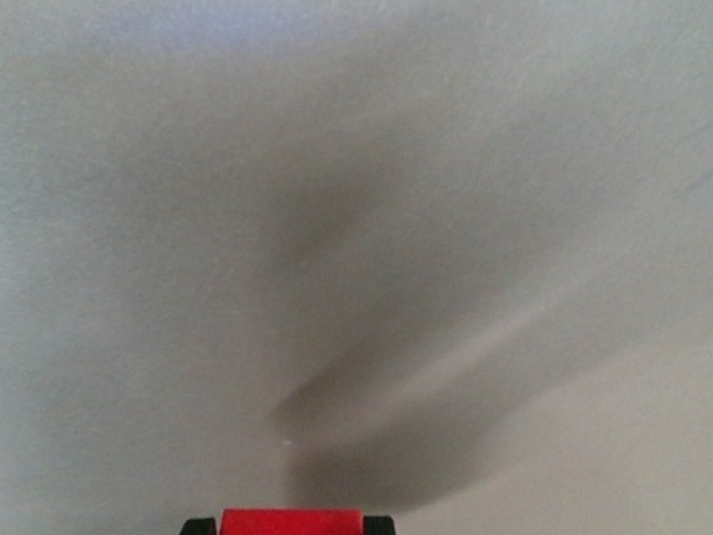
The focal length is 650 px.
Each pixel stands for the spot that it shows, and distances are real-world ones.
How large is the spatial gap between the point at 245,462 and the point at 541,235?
0.10 m

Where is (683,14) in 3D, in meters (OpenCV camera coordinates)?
(0.070, -0.054, 0.145)

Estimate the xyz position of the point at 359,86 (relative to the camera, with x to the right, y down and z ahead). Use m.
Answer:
(0.001, -0.039, 0.143)

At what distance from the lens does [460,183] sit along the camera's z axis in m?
0.15

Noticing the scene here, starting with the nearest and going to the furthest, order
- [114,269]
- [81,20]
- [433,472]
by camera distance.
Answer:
[81,20] → [114,269] → [433,472]

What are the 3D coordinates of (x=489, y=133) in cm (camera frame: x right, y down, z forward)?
(3.0, -3.0, 15.0)

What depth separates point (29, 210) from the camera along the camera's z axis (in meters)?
0.14

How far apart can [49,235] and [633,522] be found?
190mm

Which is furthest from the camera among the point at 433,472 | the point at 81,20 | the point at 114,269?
the point at 433,472

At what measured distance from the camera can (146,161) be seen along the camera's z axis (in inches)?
5.67

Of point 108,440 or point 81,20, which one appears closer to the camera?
point 81,20

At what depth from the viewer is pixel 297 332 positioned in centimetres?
16.5

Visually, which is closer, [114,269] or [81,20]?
[81,20]

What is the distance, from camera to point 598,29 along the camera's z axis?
0.472ft

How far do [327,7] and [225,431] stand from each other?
10.9 centimetres

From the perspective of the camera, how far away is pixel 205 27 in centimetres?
13.5

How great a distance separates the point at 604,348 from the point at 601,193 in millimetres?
44

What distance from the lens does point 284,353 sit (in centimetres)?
16.6

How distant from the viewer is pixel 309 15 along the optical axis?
0.447 ft

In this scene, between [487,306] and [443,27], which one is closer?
[443,27]

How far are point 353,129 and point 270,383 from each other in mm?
69

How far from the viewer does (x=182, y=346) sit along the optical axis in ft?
0.53

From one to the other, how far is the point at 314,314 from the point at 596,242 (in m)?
0.07
